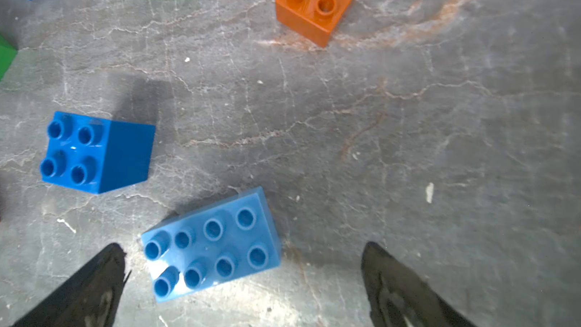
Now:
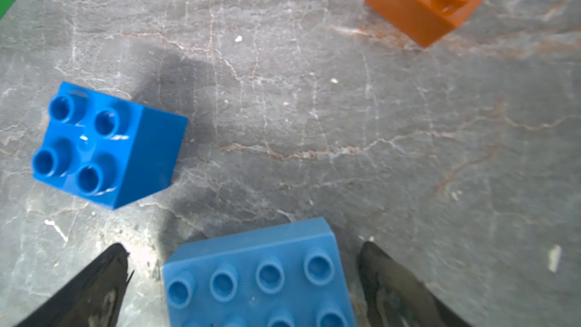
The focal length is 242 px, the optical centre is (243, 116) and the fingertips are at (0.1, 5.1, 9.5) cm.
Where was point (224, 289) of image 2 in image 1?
[184, 243]
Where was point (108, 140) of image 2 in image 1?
[89, 147]
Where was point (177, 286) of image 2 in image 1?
[151, 246]
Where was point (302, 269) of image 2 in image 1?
[234, 221]
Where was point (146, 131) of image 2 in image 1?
[117, 137]
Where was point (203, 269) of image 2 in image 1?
[169, 232]
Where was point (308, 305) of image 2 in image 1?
[241, 246]
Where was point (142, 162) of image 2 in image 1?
[117, 160]
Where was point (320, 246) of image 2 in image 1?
[247, 203]
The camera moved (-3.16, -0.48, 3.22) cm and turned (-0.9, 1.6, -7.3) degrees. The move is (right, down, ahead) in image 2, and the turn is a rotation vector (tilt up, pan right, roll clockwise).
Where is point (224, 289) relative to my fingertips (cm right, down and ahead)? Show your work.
In image 1: (184, 243)
Lens distortion: small
With the camera's turn undone = (184, 243) rotated by (0.9, -1.6, 7.3) degrees = (162, 230)
Parallax in x = 162 - 224 = -62 px
Pixels from centre = 162 - 243 = -81 px
Depth = (focal length · move right - pixels from centre · move ahead) / parallax = (242 · (-3.16) - (-81) · 3.22) / (-62) = (-764.72 - (-260.82)) / (-62) = -503.9 / (-62) = 8.1 cm
Right of the camera ≈ -0.6 cm
Down from the camera ≈ 5.4 cm
From the fingertips = (right, down, depth) - fingertips = (-0.6, 5.4, 8.1) - (0.1, 5.1, 9.5) = (-0.7, 0.3, -1.4) cm
Between the fingers? yes
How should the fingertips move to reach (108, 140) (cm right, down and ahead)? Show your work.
In image 1: (89, 147)
Lens distortion: small
With the camera's turn undone = (89, 147) rotated by (0.9, -1.6, 7.3) degrees = (77, 123)
Parallax in x = 77 - 108 = -31 px
Pixels from centre = 77 - 243 = -166 px
Depth = (focal length · move right - pixels from centre · move ahead) / parallax = (242 · (-3.16) - (-166) · 3.22) / (-31) = (-764.72 - (-534.52)) / (-31) = -230.2 / (-31) = 7.4 cm
Right of the camera = (x - centre x) · depth / focal length = (108 - 243) · 7.4 / 242 = -4.1 cm
Down from the camera = (y - centre y) · depth / focal length = (140 - 116) · 7.4 / 242 = 0.7 cm
From the fingertips = (right, down, depth) - fingertips = (-4.1, 0.7, 7.4) - (0.1, 5.1, 9.5) = (-4.2, -4.4, -2.1) cm
Between the fingers? no
